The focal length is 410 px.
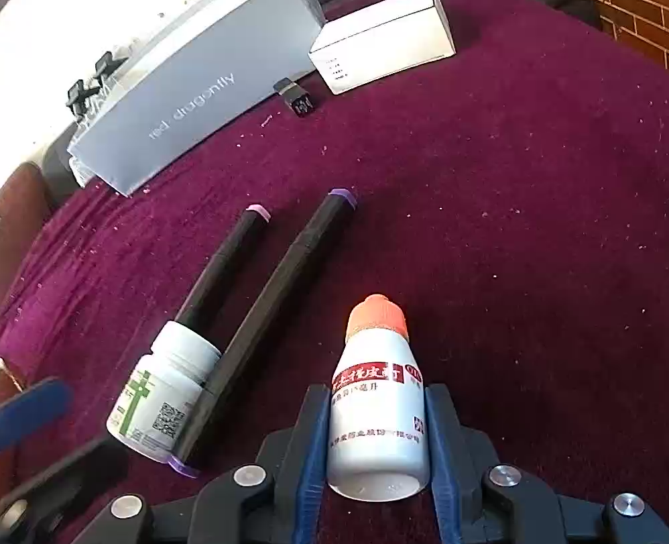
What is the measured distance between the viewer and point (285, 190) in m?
0.254

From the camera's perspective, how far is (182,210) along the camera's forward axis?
1.063ft

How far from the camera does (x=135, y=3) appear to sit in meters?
1.251

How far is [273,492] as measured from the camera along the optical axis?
7.5 cm

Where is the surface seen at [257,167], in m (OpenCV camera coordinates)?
(-0.058, -0.077, 0.297)

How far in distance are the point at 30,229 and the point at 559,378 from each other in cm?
193.9

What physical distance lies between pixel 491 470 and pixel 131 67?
604 millimetres

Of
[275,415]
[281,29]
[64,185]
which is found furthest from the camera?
[64,185]

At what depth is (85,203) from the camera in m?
0.579

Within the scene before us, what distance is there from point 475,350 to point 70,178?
1805mm

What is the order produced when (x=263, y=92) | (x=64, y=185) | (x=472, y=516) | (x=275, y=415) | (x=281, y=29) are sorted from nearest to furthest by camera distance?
(x=472, y=516) → (x=275, y=415) → (x=281, y=29) → (x=263, y=92) → (x=64, y=185)

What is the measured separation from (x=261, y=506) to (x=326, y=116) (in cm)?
27.3

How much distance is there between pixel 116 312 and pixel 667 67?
1.035 meters

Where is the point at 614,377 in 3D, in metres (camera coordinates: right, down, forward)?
(0.080, 0.030, 0.097)

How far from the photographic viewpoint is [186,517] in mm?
71

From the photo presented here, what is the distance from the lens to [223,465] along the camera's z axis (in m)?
0.151

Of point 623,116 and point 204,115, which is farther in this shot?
point 204,115

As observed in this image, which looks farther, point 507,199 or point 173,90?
point 173,90

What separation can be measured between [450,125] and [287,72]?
211 millimetres

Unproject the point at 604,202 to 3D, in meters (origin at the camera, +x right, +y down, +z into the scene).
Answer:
(0.102, -0.028, 0.133)

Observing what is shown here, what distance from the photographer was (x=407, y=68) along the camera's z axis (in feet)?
0.922

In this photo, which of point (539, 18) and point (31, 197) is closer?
point (539, 18)

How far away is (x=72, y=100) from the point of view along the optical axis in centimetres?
134.8
